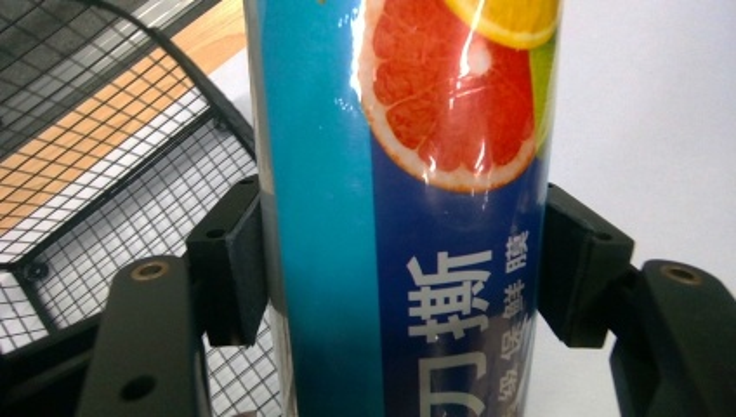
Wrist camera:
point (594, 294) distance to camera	8 cm.
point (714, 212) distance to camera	27 cm.
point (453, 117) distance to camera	6 cm.
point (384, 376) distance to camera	7 cm.
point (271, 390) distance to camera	26 cm.
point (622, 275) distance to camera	8 cm.
